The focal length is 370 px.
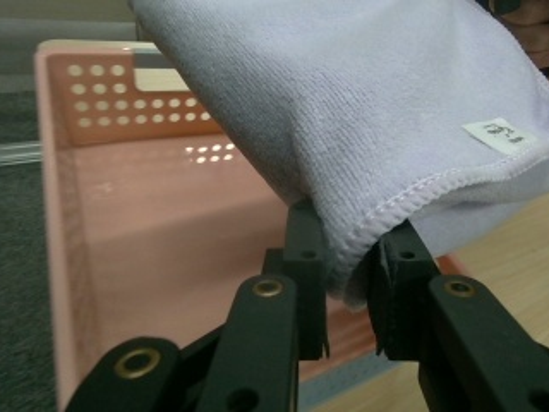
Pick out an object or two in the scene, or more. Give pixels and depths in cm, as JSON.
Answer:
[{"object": "towel", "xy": [355, 103], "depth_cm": 9.7}, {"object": "small white label", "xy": [498, 134], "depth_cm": 11.0}]

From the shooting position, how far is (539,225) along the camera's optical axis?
1.343ft

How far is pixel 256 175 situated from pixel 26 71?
1.477 metres

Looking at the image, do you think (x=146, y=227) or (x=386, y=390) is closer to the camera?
(x=386, y=390)

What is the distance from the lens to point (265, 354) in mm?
54

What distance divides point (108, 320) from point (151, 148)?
0.172 metres

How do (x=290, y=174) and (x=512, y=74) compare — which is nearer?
(x=290, y=174)

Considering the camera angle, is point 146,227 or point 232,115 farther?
point 146,227

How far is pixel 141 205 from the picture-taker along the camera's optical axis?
0.316m

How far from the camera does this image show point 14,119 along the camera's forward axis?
1.316m

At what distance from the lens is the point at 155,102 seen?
0.349 metres

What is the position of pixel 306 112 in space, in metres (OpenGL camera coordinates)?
(0.008, 0.024, -0.097)

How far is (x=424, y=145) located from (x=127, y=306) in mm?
228

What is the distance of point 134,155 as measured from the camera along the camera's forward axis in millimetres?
354

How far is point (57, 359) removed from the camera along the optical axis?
150 mm

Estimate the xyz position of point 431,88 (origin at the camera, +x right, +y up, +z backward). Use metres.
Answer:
(0.052, 0.039, -0.119)

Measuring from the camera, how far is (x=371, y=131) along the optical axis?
0.310ft

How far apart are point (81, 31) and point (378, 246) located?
1.761m
